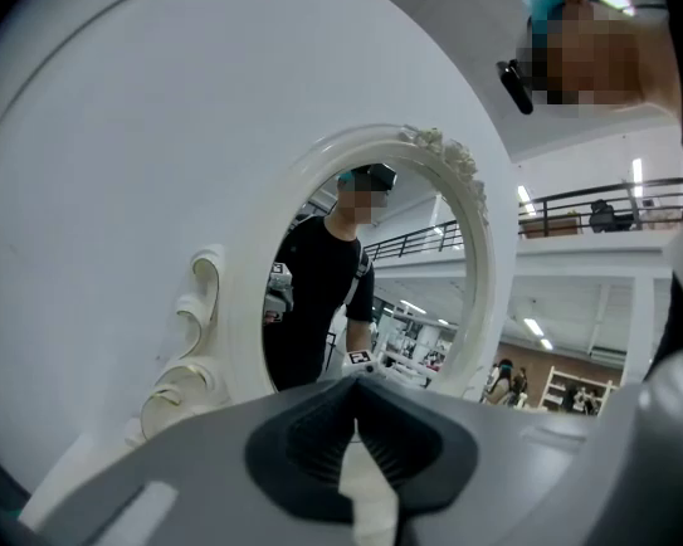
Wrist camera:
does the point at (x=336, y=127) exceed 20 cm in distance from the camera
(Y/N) Y.
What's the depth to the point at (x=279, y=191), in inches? I'd estimate 8.6 in.
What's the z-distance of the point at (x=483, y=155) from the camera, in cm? Depth: 49.0 cm.
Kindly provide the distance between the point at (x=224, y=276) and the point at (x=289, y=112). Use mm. It's about 256 mm.
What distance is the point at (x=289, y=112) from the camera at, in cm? Depth: 24.0 cm.
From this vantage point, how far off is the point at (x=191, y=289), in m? Depth: 0.202 m.
